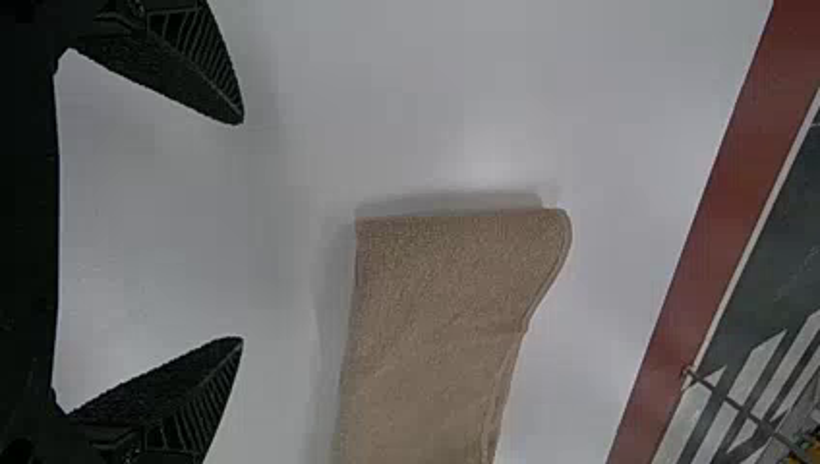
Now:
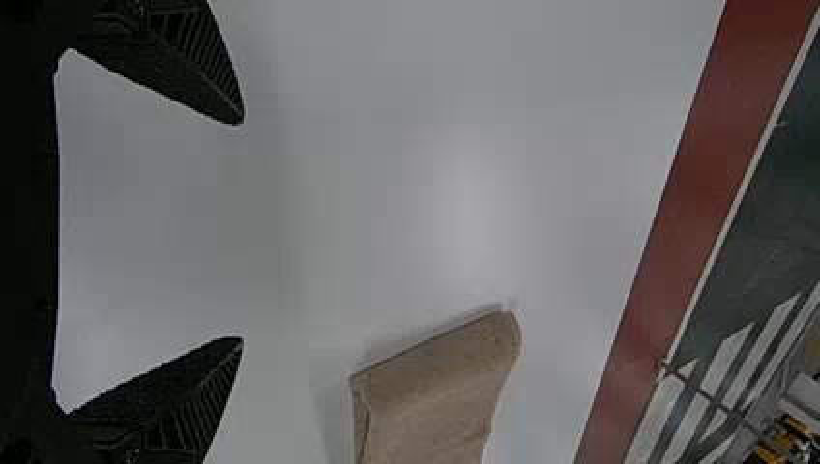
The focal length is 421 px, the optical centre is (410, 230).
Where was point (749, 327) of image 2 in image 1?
[780, 336]
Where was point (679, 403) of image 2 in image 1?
[706, 412]
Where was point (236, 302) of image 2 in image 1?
[271, 308]
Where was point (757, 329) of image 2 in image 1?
[788, 338]
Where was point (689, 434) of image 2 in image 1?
[716, 444]
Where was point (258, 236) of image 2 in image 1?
[293, 242]
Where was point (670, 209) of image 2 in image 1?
[697, 213]
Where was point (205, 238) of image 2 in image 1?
[242, 244]
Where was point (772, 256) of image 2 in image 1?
[806, 261]
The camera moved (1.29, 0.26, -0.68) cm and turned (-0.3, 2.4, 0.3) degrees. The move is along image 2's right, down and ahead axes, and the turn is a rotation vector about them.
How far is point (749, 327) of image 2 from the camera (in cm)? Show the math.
In image 1: (780, 336)
Lens distortion: small
Without the rotation = (780, 336) rotated by (0.3, -2.4, -0.3) degrees = (750, 328)
Shift in x = 750 - 749 = 1 px, too small to triangulate
Depth by eye ≈ 397.8 cm
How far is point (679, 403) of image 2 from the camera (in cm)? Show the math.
In image 1: (706, 412)
Lens distortion: small
Without the rotation = (706, 412) rotated by (0.3, -2.4, -0.3) degrees = (681, 403)
Shift in x = 681 - 679 = 2 px, too small to triangulate
Depth by eye ≈ 392.7 cm
